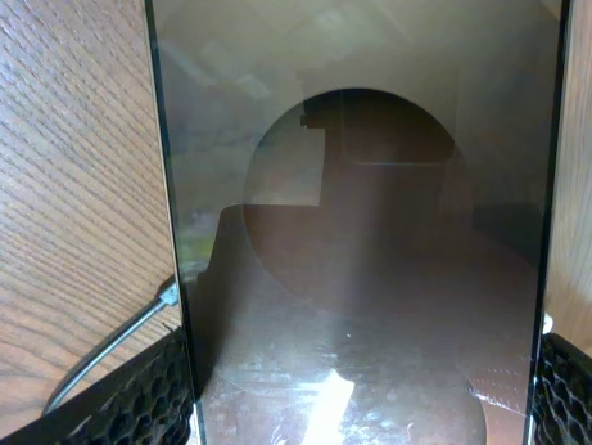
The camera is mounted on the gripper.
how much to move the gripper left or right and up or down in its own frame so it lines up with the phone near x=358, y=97 right: 0.2 cm and up: 5.7 cm
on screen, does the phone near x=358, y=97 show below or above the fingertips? above
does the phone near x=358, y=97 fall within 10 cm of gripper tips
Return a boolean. true
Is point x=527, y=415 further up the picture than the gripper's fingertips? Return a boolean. false
